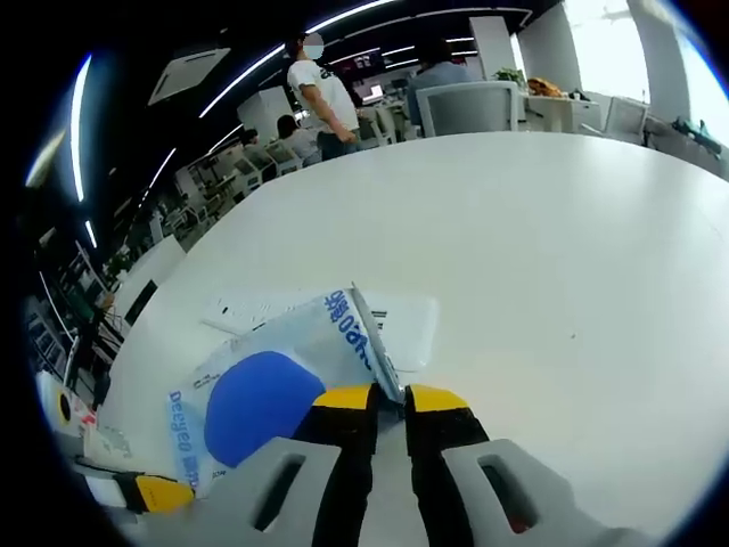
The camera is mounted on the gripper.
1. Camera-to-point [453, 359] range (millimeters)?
136 mm
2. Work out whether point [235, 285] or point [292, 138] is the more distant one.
Point [292, 138]
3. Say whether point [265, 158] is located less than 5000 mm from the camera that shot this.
Yes
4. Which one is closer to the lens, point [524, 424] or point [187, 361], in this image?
Point [524, 424]
